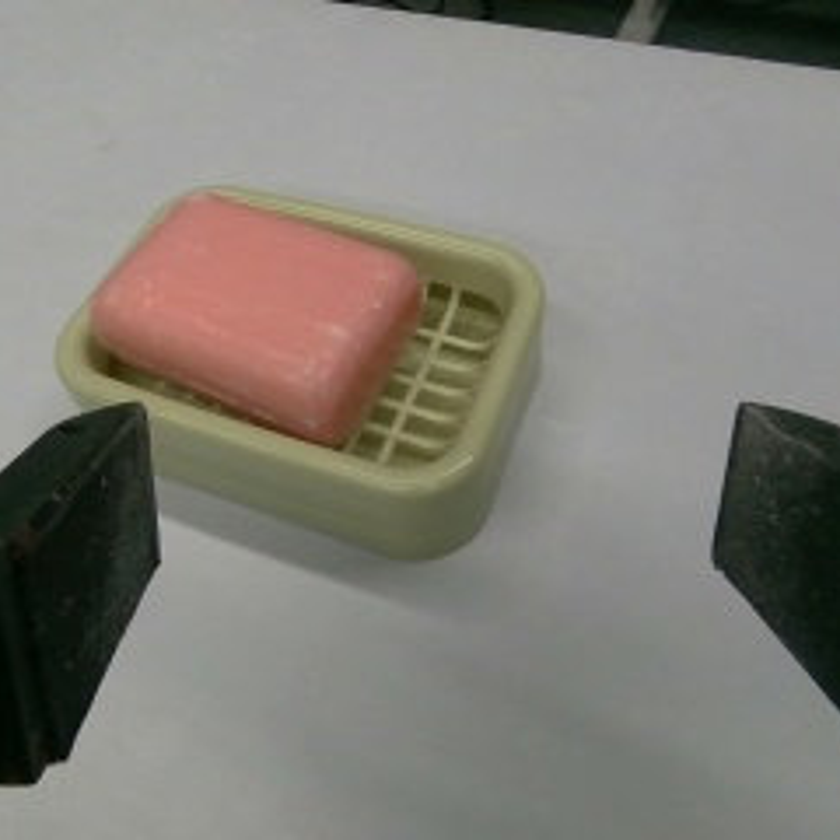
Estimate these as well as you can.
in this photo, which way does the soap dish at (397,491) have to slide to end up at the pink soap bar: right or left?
Left.
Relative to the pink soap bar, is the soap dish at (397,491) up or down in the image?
Down.
